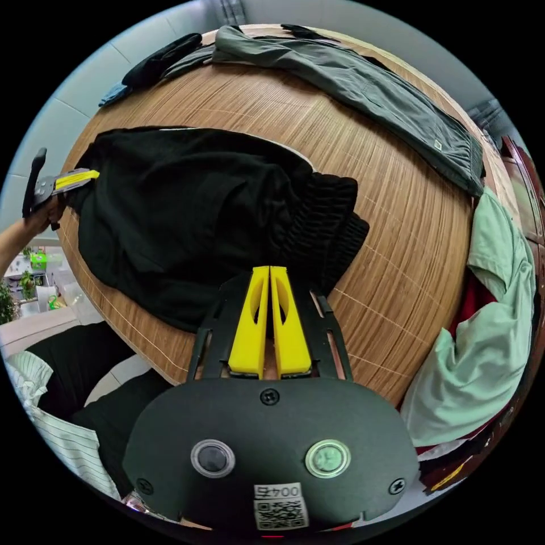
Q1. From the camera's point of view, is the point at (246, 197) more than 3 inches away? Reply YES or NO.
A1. YES

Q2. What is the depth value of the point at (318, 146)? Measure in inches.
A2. Around 6.7 inches

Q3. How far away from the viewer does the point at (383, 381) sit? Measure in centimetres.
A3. Around 18.5 centimetres

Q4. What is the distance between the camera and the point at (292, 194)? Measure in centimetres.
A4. Around 15.5 centimetres

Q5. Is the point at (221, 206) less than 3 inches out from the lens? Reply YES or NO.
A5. NO

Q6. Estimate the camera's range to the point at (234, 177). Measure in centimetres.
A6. Around 15.5 centimetres

